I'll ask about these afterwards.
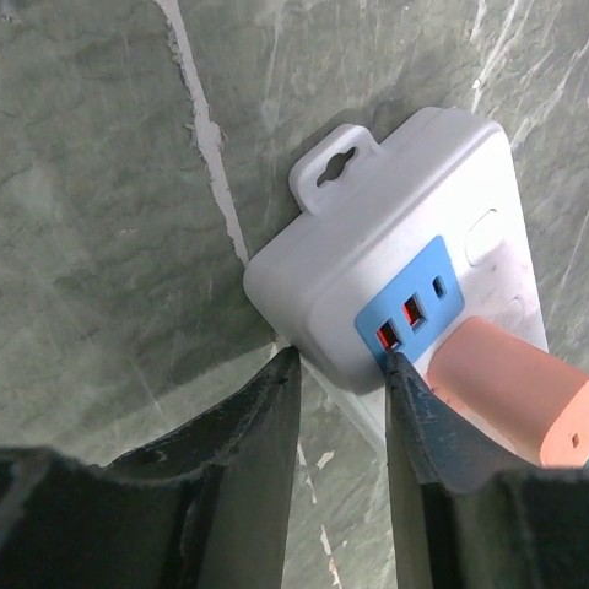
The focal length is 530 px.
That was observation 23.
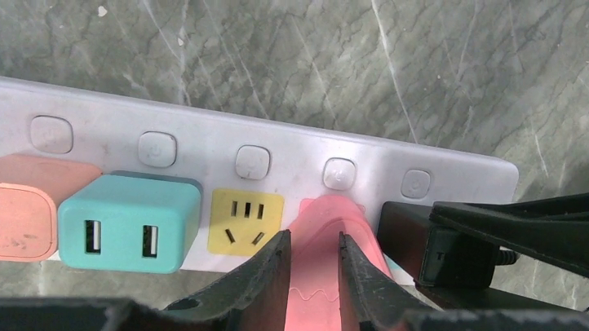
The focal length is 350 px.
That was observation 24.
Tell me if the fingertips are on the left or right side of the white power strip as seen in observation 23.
Left.

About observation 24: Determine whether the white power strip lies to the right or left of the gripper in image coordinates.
Left.

